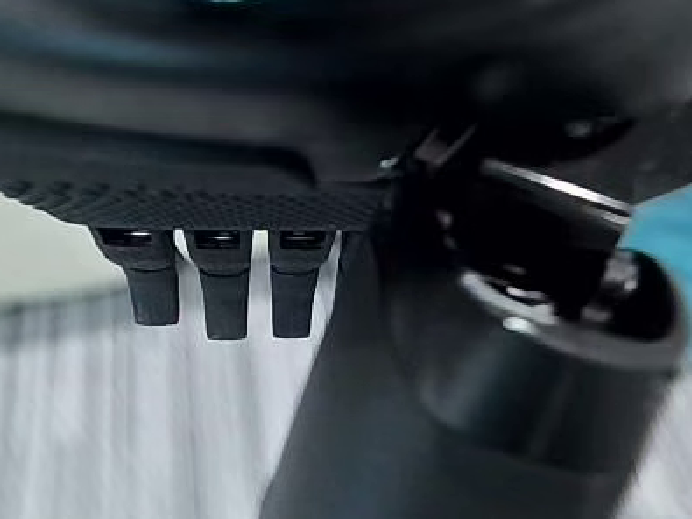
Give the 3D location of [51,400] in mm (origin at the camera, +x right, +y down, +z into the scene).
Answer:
(-423, 203, 724)

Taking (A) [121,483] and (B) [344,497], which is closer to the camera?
(B) [344,497]

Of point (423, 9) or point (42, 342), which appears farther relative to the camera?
point (42, 342)

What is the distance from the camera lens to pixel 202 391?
0.701 meters

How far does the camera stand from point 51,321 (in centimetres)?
76.4

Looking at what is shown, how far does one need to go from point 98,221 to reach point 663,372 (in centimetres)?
7.8

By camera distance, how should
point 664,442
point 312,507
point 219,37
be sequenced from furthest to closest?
point 664,442 → point 312,507 → point 219,37

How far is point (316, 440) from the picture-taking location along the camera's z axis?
0.071 meters

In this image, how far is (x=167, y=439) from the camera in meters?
0.683

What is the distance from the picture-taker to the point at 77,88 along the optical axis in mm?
50

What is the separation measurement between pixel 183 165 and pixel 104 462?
2.467 feet

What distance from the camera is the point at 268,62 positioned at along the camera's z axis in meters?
0.051

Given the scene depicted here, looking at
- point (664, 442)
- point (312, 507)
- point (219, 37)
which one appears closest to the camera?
point (219, 37)

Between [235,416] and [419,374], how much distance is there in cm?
66.9

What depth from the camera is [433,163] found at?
62mm

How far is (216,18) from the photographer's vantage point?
47mm

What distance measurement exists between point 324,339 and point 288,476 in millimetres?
23

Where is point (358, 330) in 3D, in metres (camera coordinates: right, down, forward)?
(0.001, 0.009, 0.066)

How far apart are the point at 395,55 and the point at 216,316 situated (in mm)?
122

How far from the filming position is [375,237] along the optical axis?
2.60 inches

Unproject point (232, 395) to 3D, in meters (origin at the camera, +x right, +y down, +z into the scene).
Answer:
(-0.154, 0.182, 0.694)

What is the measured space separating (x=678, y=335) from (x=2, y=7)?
2.79 inches
